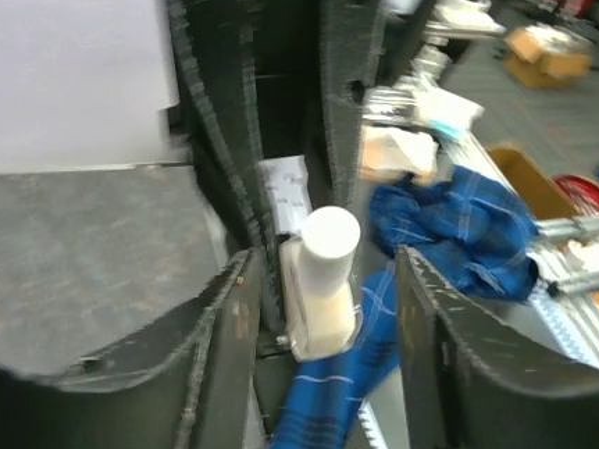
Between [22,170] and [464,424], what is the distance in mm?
852

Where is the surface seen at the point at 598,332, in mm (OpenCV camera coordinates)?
(470, 171, 837)

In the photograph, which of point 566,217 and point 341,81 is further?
point 566,217

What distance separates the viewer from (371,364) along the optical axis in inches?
26.36

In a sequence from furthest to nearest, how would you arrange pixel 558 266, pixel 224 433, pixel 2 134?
pixel 558 266 → pixel 2 134 → pixel 224 433

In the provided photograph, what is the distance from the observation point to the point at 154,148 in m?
0.887

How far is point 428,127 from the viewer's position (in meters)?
1.051

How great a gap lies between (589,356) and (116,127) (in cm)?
79.6

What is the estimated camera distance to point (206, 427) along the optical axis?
0.079 metres

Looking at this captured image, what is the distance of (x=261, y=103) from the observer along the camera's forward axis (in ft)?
0.699

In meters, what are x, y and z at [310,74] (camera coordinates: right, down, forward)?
(0.004, -0.057, 0.203)

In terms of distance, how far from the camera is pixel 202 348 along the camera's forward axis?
8.6cm

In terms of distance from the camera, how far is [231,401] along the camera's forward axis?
99mm

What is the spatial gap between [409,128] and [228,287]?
3.205ft

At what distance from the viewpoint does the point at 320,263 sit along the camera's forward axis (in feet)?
0.490

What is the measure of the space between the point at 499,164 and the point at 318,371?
1298 mm

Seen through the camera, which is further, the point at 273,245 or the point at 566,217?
the point at 566,217

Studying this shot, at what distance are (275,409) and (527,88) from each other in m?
3.007

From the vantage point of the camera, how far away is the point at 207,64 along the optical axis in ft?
0.555

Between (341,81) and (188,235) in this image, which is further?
(188,235)

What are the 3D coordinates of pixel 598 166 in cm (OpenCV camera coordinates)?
(154.9, -30.1, 270.7)

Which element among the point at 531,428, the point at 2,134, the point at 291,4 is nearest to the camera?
the point at 531,428

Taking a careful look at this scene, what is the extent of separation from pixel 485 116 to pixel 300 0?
2.828 m
